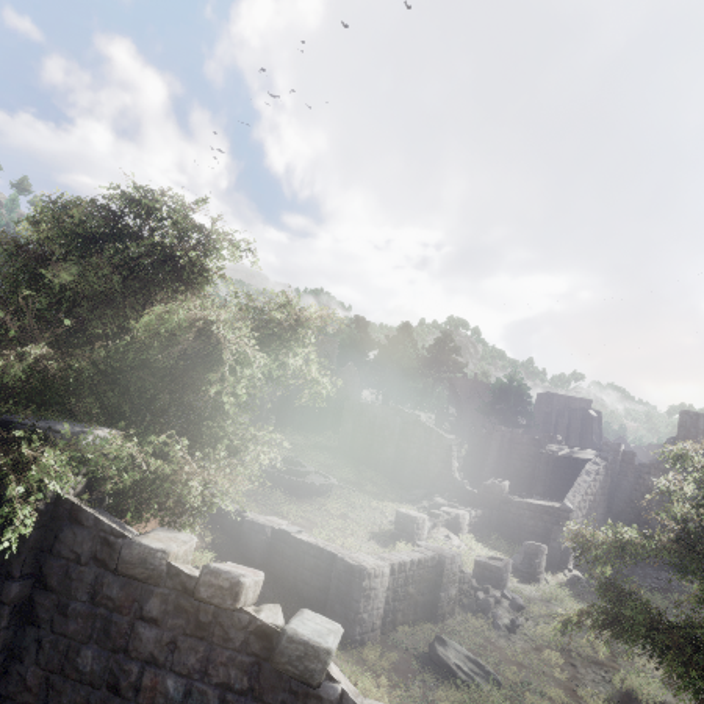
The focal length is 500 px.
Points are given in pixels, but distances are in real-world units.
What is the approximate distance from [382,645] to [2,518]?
12.8 meters

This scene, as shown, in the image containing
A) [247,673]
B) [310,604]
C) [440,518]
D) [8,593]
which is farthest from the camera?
[440,518]

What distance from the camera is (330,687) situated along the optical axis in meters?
6.13

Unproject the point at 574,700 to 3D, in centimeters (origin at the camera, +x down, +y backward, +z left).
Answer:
(1136, -1554, -728)

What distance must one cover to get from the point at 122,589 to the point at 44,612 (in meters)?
1.19

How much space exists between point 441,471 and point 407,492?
9.82 ft

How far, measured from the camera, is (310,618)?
6.84 meters

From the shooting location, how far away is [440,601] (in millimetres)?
18429

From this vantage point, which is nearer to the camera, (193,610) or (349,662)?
(193,610)

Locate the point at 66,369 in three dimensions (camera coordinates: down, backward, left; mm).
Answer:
(342, -8729, 4743)

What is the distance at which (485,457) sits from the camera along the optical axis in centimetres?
4484

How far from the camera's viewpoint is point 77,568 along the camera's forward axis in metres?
7.11

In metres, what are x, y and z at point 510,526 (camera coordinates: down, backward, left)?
(11.85, -32.71, -10.78)

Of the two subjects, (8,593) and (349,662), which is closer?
(8,593)

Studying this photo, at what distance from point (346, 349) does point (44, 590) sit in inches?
2862

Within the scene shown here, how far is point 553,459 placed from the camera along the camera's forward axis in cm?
4057

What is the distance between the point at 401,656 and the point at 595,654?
8.02 metres

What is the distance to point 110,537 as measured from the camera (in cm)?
710

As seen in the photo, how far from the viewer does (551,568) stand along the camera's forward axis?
95.9 feet

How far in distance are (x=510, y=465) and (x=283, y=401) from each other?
21.5 metres

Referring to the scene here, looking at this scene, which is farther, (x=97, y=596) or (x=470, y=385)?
(x=470, y=385)

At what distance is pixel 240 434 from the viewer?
499 inches

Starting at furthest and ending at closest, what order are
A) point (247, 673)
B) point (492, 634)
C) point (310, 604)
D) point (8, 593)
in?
1. point (492, 634)
2. point (310, 604)
3. point (8, 593)
4. point (247, 673)
